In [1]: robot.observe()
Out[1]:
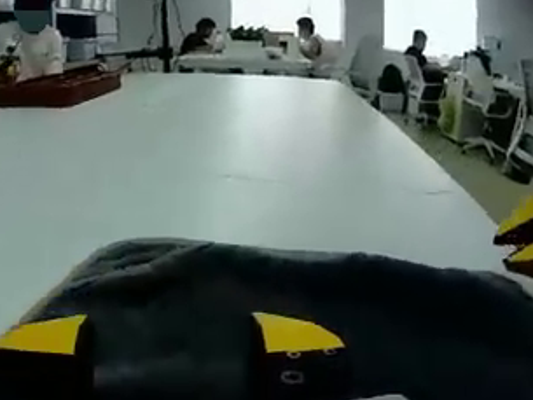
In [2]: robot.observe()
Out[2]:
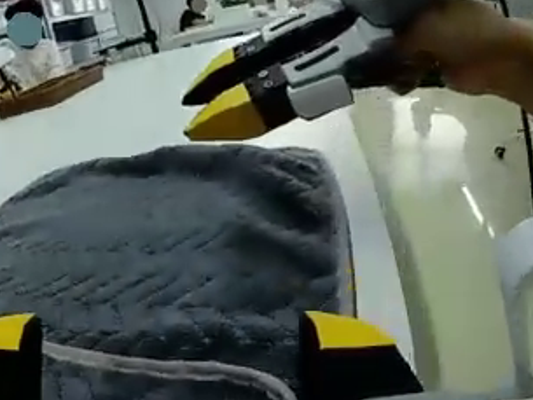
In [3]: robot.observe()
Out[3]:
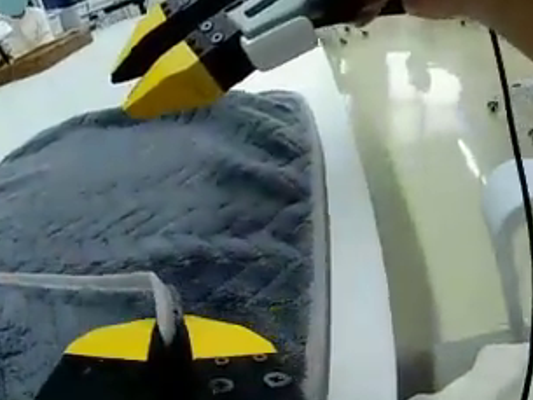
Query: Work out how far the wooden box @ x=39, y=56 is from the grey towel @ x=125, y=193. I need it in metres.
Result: ~0.928 metres
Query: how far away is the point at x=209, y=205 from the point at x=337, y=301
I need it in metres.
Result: ~0.096 metres
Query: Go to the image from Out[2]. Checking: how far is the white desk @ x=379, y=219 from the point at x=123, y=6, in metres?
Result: ~5.376 metres
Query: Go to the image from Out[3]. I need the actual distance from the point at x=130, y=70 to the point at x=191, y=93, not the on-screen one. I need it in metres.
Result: ~0.055 metres
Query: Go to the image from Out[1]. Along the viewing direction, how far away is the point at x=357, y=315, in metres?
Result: ~0.206 metres
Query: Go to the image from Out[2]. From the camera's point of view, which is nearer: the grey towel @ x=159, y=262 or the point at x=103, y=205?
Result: the grey towel @ x=159, y=262
